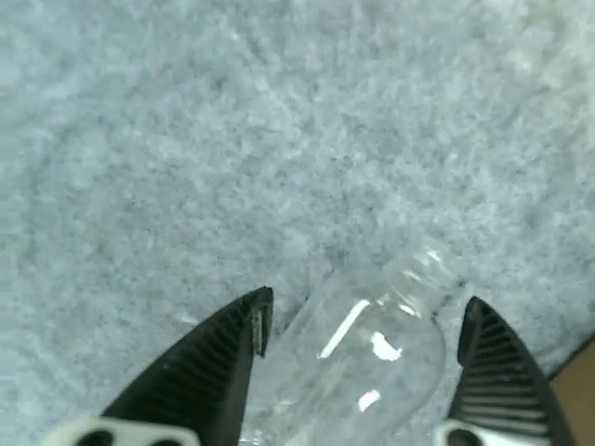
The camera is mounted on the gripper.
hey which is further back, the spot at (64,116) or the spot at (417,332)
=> spot at (417,332)
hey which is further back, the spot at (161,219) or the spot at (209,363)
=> spot at (161,219)
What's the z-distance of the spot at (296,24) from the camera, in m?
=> 0.106
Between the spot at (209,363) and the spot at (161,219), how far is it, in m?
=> 0.051
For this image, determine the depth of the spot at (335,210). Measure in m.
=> 0.125
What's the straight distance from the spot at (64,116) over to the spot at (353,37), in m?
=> 0.080
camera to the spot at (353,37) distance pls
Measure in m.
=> 0.107
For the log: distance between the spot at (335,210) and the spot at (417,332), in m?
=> 0.051
